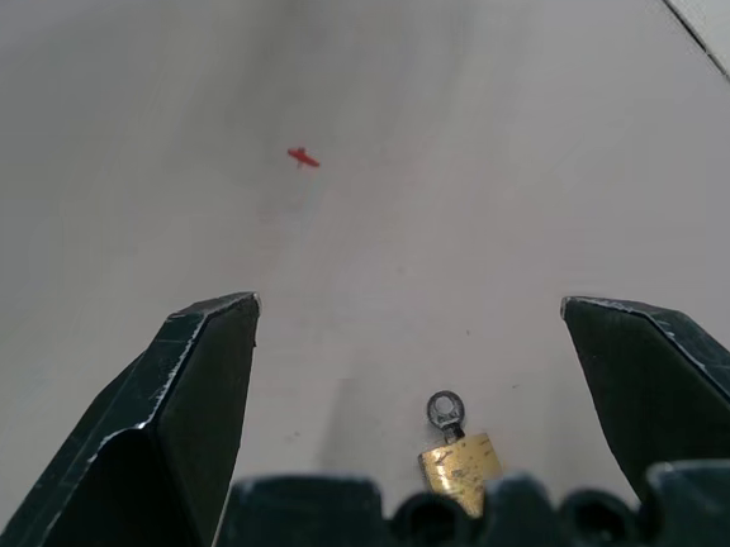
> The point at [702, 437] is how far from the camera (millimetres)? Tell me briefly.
It's 63 mm away.
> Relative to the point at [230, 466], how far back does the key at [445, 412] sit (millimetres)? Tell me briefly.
The key at [445, 412] sits 83 mm further back.
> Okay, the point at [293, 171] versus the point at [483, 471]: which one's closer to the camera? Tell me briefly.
Pretty sure it's the point at [483, 471].
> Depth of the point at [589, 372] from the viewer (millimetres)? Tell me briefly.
It's roughly 94 mm from the lens.
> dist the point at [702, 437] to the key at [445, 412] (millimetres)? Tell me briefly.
About 103 mm, straight-line.
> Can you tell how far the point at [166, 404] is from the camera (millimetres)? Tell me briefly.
It's 61 mm away.
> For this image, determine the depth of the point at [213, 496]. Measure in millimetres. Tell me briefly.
Depth: 71 mm.
